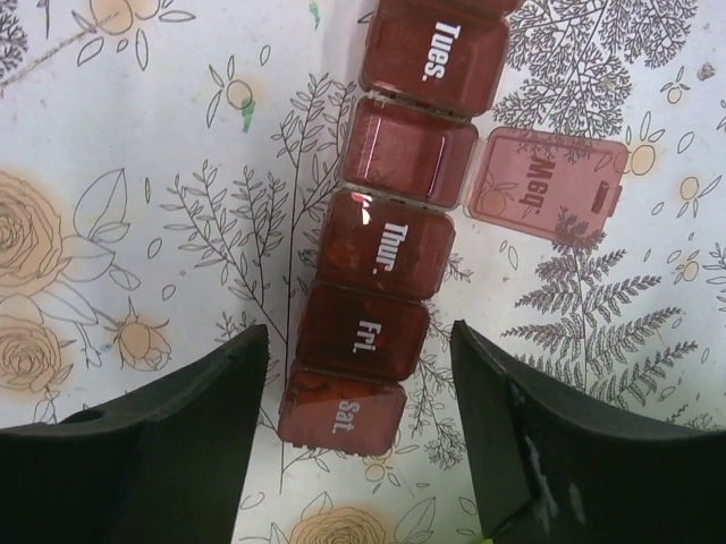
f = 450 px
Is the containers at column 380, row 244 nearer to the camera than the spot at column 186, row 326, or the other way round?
the containers at column 380, row 244
